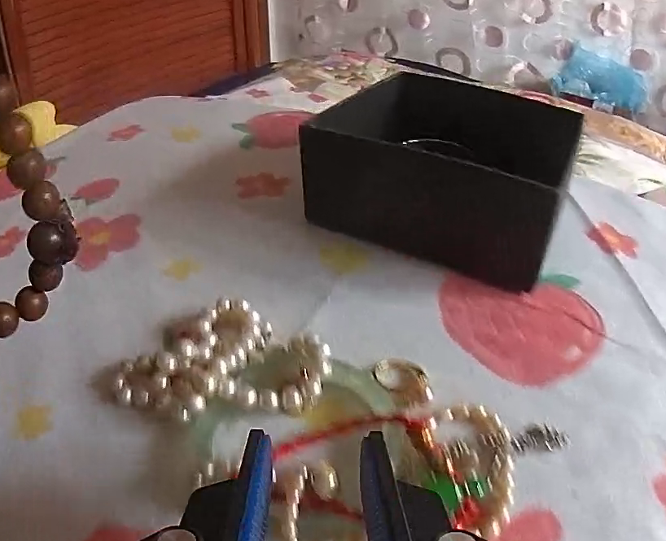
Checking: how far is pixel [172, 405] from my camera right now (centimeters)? 17.5 centimeters
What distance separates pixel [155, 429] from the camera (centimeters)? 16.7 centimeters
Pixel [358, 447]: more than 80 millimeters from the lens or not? yep
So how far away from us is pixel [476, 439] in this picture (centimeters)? 16.1 centimeters
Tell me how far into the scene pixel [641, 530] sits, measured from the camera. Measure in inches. 5.1 inches
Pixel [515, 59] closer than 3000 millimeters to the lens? yep
